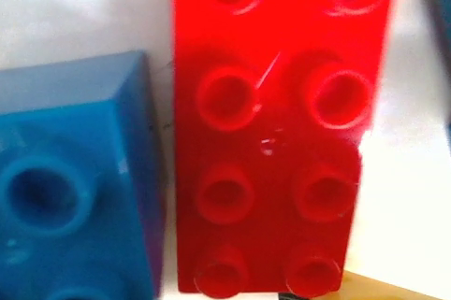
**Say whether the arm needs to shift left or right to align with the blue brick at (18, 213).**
I'm going with left.

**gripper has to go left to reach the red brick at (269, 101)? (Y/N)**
N

